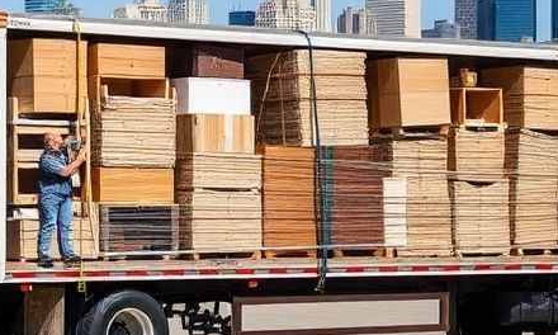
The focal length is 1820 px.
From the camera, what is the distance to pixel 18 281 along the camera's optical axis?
16.4m

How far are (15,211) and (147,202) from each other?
133cm

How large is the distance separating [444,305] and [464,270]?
459 mm

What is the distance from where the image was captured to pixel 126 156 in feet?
56.5

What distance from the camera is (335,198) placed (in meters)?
18.7

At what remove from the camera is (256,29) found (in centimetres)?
1809

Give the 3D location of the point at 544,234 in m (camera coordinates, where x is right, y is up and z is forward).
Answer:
(2.96, -0.74, 20.28)

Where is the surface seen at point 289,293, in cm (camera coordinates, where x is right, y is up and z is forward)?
(11, -129, 1864)

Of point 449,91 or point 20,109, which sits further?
point 449,91

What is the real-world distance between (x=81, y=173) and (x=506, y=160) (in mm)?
5288

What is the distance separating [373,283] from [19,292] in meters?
4.06

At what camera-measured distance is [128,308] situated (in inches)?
679

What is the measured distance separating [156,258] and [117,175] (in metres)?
0.91

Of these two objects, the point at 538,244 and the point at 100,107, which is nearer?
the point at 100,107

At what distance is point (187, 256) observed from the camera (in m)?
17.7

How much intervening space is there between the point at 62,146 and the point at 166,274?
163 cm

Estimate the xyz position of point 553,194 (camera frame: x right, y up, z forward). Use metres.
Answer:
(3.06, -0.30, 20.31)

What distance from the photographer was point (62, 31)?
16.7m

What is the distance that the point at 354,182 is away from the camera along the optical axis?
743 inches

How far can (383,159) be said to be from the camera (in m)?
19.1

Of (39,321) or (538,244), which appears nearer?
(39,321)
